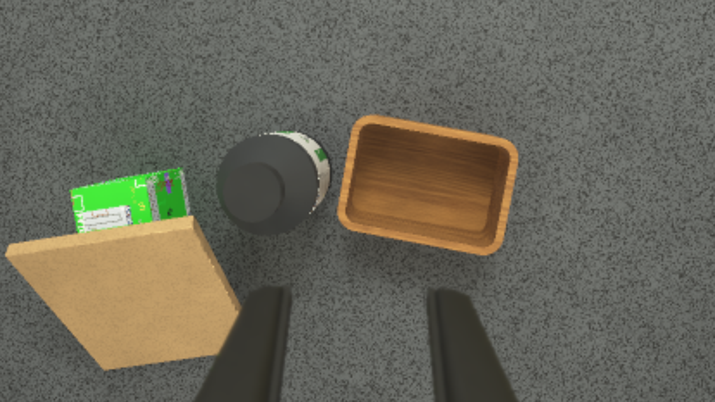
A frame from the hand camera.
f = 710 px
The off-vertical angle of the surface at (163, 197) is 0 deg.
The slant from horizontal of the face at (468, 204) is 0 deg.
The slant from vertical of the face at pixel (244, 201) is 90 deg.
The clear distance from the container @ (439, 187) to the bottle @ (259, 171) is 11 mm.
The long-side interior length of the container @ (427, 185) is 90 mm.
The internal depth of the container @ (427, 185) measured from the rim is 52 mm.
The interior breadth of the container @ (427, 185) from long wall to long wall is 61 mm.
